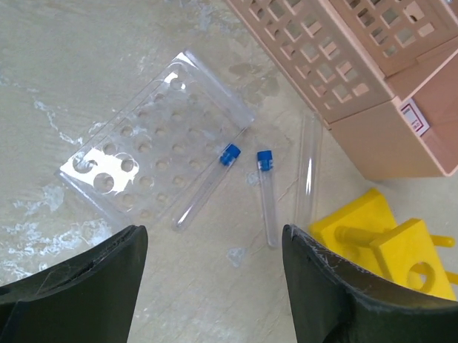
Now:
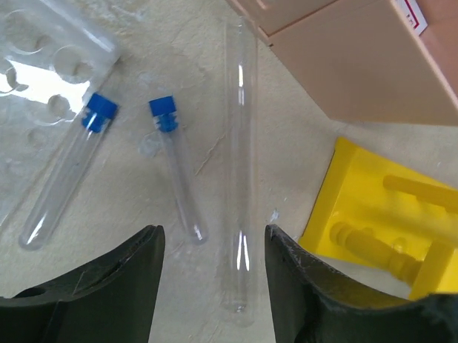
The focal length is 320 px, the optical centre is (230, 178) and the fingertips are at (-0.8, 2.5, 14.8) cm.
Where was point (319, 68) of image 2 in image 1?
[359, 143]
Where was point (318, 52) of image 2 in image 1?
[359, 134]
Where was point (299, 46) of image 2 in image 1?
[348, 130]
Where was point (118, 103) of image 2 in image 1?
[241, 150]
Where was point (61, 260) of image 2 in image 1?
[188, 242]
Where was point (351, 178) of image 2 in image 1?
[366, 208]
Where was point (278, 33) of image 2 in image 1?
[334, 123]
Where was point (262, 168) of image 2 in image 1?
[319, 204]
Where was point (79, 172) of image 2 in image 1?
[211, 188]
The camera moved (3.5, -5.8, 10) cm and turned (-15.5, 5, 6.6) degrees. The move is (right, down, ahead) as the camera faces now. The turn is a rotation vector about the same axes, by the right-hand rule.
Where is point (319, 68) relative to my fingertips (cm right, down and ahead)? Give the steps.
Match in image 1: (359, 143)
Lens distortion: small
Corrected for the turn = (359, 143) rotated by (15.5, -5, -6.6) degrees = (326, 39)
Shift in y = 39 - 68 = -29 px
Pixels from centre = 39 - 178 = -139 px
Depth = (focal length × move down - pixels from centre × move ahead) / shift = (320 × (-5.8) - (-139) × 10) / (-29) = (-1856 - (-1390)) / (-29) = -466 / (-29) = 16.1 cm
Right of the camera = (x - centre x) × depth / focal length = (319 - 230) × 16.1 / 320 = 4.5 cm
Down from the camera = (y - centre y) × depth / focal length = (68 - 178) × 16.1 / 320 = -5.5 cm
Offset = (right, down, depth) - fingertips = (4.5, -5.5, 16.1) - (-0.8, 2.5, 14.8) = (5.3, -8.0, 1.3) cm
Between the fingers? no
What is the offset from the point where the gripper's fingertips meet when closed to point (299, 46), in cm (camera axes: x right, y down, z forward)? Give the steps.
Match in image 1: (348, 130)
Lens distortion: small
Corrected for the turn = (348, 130) rotated by (15.5, -5, -6.6) degrees = (314, 25)
Shift in y = 25 - 46 = -21 px
Pixels from centre = 25 - 178 = -153 px
Depth = (focal length × move down - pixels from centre × move ahead) / shift = (320 × (-5.8) - (-153) × 10) / (-21) = (-1856 - (-1530)) / (-21) = -326 / (-21) = 15.5 cm
Right of the camera ≈ 3.5 cm
Down from the camera ≈ -6.5 cm
Offset = (right, down, depth) - fingertips = (3.5, -6.5, 15.5) - (-0.8, 2.5, 14.8) = (4.3, -9.0, 0.7) cm
Between the fingers? no
